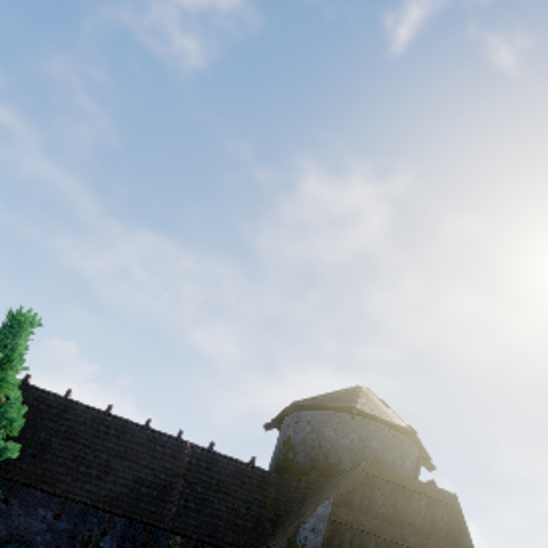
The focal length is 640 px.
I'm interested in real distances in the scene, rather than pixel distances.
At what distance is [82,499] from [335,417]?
29.1 ft

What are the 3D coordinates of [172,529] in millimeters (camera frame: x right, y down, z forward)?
(-2877, 7344, 17364)

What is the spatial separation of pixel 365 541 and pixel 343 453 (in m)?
4.81

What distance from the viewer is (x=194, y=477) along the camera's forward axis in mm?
19543

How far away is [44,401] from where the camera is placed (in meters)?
19.9

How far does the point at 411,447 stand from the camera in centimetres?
2220

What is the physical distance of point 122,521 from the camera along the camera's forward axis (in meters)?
17.5

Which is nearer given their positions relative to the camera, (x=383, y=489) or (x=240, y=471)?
(x=383, y=489)

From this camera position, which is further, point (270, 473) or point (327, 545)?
point (270, 473)

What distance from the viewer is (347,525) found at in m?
16.3

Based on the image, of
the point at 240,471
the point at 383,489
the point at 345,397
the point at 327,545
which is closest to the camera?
the point at 327,545

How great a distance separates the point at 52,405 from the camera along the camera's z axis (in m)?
19.9

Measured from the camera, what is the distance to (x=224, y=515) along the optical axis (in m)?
18.6

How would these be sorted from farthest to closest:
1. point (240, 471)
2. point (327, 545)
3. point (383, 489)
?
point (240, 471) → point (383, 489) → point (327, 545)

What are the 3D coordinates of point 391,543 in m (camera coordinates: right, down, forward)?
(3.29, 7.59, 16.51)

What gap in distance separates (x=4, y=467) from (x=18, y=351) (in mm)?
3395

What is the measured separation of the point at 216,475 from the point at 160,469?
1.82 m

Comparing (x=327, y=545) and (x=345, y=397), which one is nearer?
(x=327, y=545)

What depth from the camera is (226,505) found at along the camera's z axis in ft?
62.3

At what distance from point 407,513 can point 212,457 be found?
6.90 m

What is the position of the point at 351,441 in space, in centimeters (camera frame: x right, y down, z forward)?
(272, 593, 2124)

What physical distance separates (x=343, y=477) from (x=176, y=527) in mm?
5067

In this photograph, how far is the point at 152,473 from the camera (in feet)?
62.4
